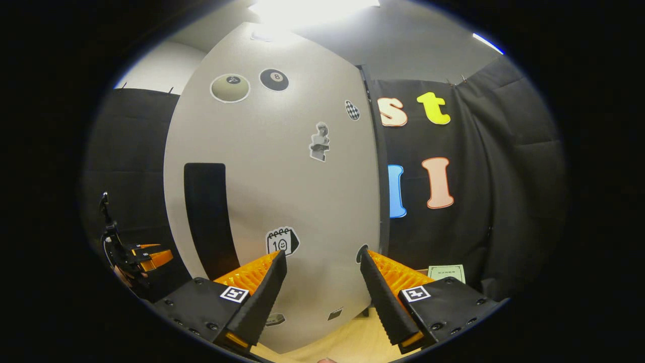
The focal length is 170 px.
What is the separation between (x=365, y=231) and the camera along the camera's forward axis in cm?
29.8

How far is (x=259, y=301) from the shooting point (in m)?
0.067

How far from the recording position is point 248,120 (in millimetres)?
140

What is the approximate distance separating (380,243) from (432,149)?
69.8 cm

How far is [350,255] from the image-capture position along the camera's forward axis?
266 mm

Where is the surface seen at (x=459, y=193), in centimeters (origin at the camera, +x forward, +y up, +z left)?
(64.4, -5.3, -73.8)

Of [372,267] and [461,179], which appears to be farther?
[461,179]

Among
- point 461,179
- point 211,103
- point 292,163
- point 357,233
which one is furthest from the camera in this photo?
point 461,179

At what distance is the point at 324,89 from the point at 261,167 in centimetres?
19.8

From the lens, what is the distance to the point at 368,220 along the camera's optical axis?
0.309m

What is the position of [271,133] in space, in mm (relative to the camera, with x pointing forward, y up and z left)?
(163, 64, 57)

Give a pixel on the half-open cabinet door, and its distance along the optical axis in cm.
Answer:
[282, 187], 17.2 cm

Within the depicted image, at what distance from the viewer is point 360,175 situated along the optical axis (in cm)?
29.0

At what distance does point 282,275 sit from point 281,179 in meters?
0.113

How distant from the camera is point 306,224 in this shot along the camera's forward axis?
195 millimetres

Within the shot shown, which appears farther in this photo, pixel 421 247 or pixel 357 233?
pixel 421 247

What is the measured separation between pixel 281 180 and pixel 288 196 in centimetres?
2.2

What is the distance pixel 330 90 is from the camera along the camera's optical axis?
0.246 m
